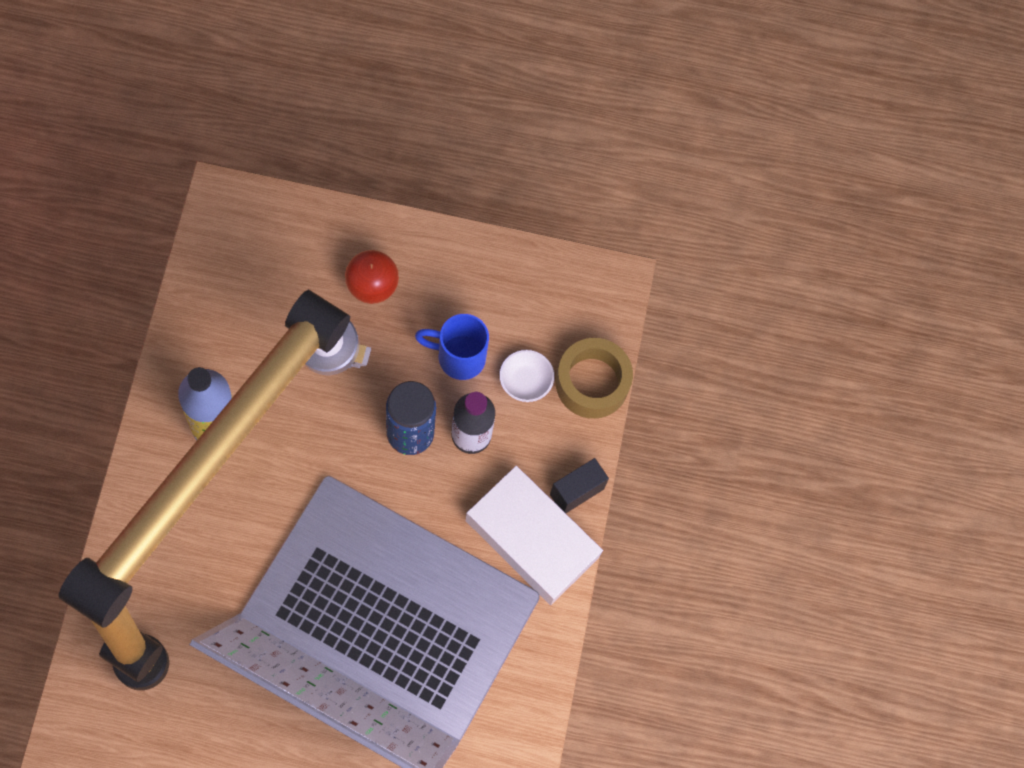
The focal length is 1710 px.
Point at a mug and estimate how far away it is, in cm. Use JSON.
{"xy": [459, 345], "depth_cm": 250.9}
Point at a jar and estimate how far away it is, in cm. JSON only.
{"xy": [410, 418], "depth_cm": 232.1}
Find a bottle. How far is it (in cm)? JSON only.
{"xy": [473, 423], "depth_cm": 234.6}
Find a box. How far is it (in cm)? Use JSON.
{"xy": [533, 535], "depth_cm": 238.0}
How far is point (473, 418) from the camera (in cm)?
234.0
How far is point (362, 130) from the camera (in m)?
3.371
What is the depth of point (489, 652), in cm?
236.4
